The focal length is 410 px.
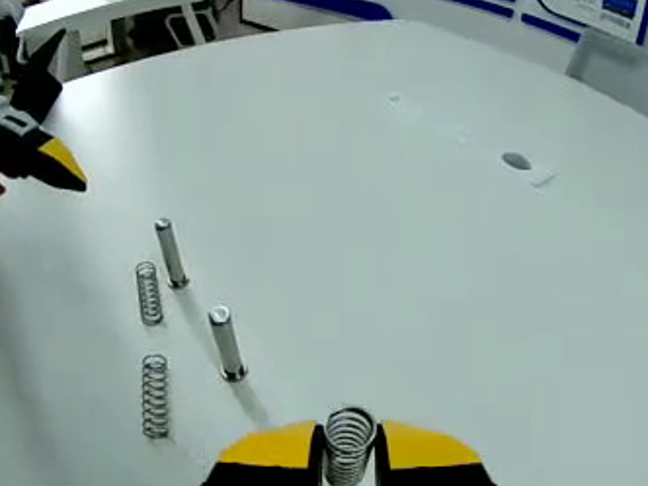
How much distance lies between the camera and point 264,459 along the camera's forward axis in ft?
0.263

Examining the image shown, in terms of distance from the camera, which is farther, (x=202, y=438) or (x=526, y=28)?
(x=526, y=28)

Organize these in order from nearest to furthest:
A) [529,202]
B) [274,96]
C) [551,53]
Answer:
[529,202]
[274,96]
[551,53]

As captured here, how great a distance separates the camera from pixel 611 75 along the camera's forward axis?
2.479ft

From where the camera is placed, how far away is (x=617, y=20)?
4.636ft

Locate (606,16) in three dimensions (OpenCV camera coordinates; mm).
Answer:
(1383, -1123, 1454)

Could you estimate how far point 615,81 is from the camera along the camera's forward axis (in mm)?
753

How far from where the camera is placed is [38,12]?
192.1cm

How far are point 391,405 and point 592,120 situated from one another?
680mm

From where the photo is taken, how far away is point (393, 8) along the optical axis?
2572 mm

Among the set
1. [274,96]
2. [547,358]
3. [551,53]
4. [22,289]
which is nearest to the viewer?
[547,358]

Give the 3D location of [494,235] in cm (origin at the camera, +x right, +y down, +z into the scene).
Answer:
(15.6, -0.6, 35.4)

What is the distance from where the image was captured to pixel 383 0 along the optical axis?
2603mm

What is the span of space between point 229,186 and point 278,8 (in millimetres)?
4004

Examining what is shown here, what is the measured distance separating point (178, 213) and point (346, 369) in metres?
0.212

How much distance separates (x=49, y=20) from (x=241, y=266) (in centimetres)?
211.2

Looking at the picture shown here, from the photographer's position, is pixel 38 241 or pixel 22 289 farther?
pixel 38 241

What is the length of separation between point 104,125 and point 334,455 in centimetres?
54.6

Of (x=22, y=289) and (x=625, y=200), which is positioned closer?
(x=22, y=289)

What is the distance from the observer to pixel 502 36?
79.43 inches

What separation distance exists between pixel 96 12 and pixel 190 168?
1932 millimetres

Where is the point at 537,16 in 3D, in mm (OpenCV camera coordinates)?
(1149, -1235, 1775)

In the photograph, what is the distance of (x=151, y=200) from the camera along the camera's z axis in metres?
0.373
